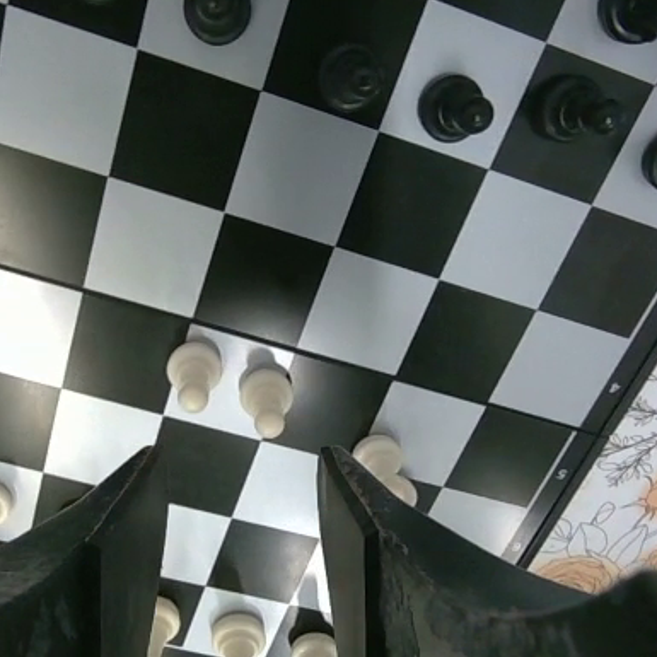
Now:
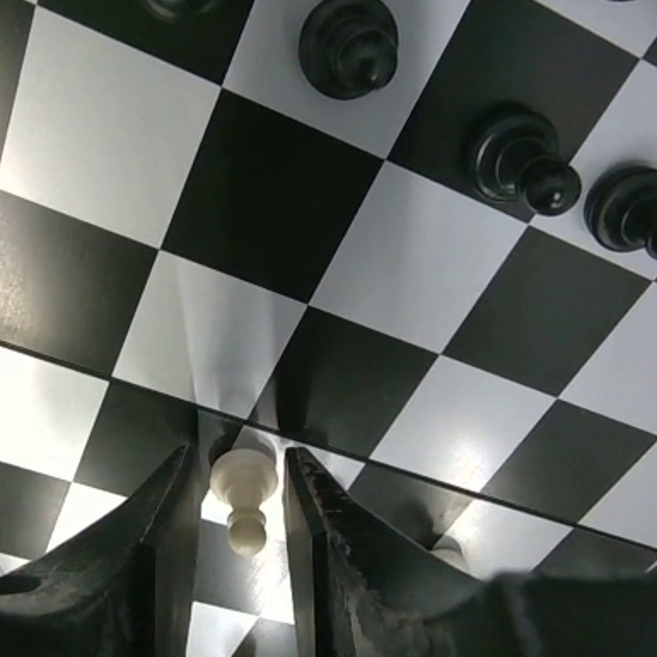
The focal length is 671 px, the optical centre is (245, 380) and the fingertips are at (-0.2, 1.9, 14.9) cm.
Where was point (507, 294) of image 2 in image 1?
[377, 191]
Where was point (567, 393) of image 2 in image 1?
[446, 274]
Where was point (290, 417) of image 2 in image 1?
[228, 314]
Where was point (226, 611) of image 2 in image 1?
[202, 514]
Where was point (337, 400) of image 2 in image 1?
[262, 296]
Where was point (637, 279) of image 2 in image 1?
[475, 168]
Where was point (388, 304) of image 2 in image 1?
[284, 208]
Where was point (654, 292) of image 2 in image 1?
[492, 179]
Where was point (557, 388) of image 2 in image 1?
[436, 270]
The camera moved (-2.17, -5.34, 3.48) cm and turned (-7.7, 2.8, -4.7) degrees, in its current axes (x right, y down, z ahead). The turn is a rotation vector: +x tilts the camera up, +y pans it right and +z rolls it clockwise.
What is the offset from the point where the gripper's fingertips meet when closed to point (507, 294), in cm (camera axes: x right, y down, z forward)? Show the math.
In image 1: (377, 191)
Lens distortion: small
Without the rotation = (377, 191) rotated by (7.7, -2.8, 4.7) degrees = (368, 102)
Shift in y = 102 − 294 = -192 px
Pixels from centre = 102 − 380 = -278 px
Depth = (focal length × move down − pixels from centre × move ahead) / shift = (671 × (-5.34) − (-278) × 3.48) / (-192) = (-3583.14 − (-967.44)) / (-192) = -2615.7 / (-192) = 13.6 cm
Right of the camera = (x − centre x) × depth / focal length = (507 − 245) × 13.6 / 671 = 5.3 cm
Down from the camera = (y − centre y) × depth / focal length = (294 − 380) × 13.6 / 671 = -1.7 cm
Offset = (right, down, depth) − fingertips = (5.3, -1.7, 13.6) − (-0.2, 1.9, 14.9) = (5.5, -3.6, -1.3) cm
Is that point where the fingertips would close? no
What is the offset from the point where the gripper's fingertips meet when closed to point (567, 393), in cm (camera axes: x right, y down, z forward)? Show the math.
In image 1: (446, 274)
Lens distortion: small
Without the rotation = (446, 274) rotated by (7.7, -2.8, 4.7) degrees = (428, 197)
Shift in y = 197 − 393 = -196 px
Pixels from centre = 197 − 380 = -183 px
Depth = (focal length × move down − pixels from centre × move ahead) / shift = (671 × (-5.34) − (-183) × 3.48) / (-196) = (-3583.14 − (-636.84)) / (-196) = -2946.3 / (-196) = 15.0 cm
Right of the camera = (x − centre x) × depth / focal length = (567 − 245) × 15.0 / 671 = 7.2 cm
Down from the camera = (y − centre y) × depth / focal length = (393 − 380) × 15.0 / 671 = 0.3 cm
Offset = (right, down, depth) − fingertips = (7.2, 0.3, 15.0) − (-0.2, 1.9, 14.9) = (7.4, -1.6, 0.1) cm
Is that point where the fingertips would close? no
